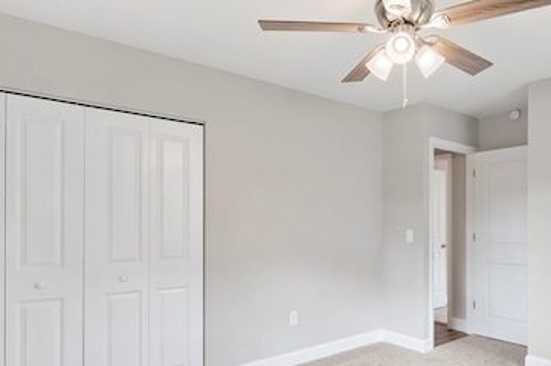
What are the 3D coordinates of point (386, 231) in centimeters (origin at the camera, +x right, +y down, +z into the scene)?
(117, 50, 429)

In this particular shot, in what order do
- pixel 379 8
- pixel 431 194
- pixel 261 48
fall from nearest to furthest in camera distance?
pixel 379 8
pixel 261 48
pixel 431 194

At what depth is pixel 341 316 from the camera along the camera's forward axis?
3933 millimetres

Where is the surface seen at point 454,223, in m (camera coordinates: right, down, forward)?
(2.11, 0.47, 4.73)

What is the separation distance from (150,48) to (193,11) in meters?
0.67

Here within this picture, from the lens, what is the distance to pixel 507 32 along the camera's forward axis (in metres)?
2.50

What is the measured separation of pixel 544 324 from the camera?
120 inches

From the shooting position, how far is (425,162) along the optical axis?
13.0 ft

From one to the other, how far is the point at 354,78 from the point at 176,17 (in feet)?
3.52

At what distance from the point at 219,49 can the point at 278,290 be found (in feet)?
6.28

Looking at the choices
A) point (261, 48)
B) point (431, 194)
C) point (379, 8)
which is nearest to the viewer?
point (379, 8)

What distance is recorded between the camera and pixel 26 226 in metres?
2.75

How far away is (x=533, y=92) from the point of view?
3.30m

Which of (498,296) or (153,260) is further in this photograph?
(498,296)

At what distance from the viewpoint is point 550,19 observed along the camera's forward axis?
2.30 meters

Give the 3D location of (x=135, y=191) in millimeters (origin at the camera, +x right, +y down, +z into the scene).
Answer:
(-906, 75, 3073)

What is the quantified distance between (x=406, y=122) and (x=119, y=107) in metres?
2.57

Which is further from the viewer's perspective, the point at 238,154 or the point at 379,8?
the point at 238,154

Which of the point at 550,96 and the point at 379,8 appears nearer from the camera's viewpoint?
the point at 379,8

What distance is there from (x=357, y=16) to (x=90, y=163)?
1869 millimetres

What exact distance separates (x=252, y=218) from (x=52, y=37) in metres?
1.71

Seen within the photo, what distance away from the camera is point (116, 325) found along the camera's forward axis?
2943 mm

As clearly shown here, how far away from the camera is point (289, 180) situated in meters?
3.75
